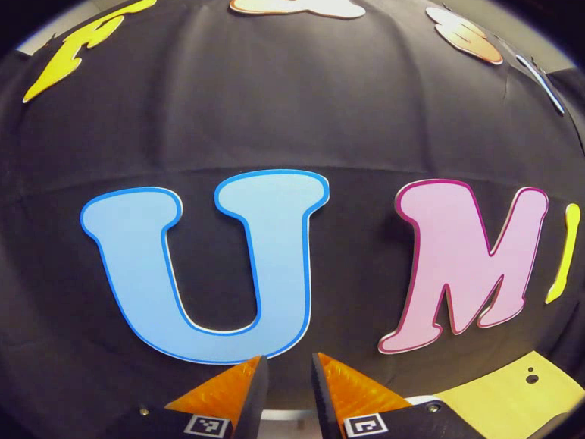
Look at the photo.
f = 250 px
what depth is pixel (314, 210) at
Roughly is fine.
Approx. 0.29 m.
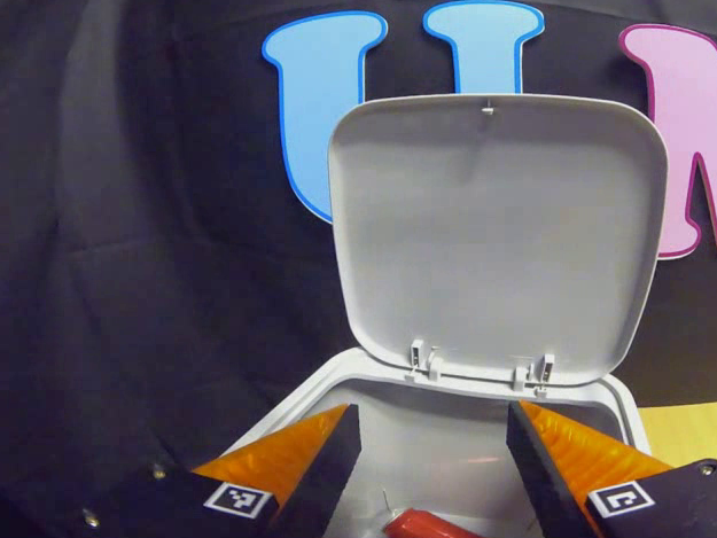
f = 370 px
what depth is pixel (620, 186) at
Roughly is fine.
Approx. 0.15 m.
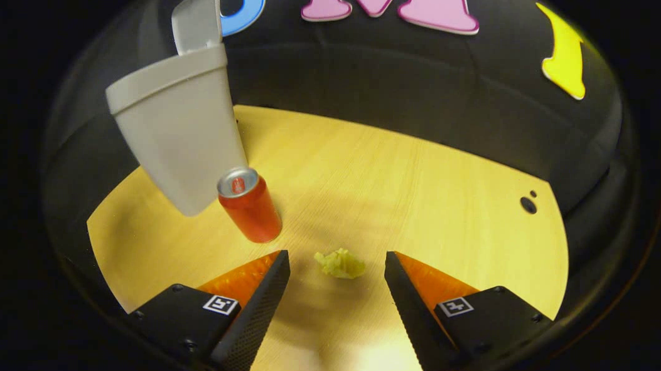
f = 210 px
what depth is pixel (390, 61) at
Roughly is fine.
Approx. 0.34 m.
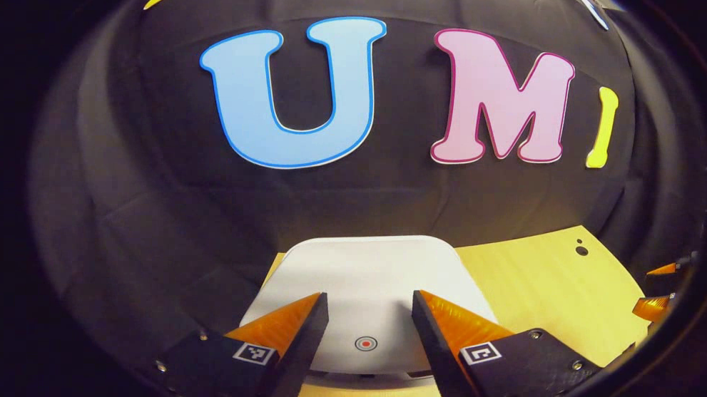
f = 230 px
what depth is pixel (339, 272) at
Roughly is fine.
Approx. 0.24 m.
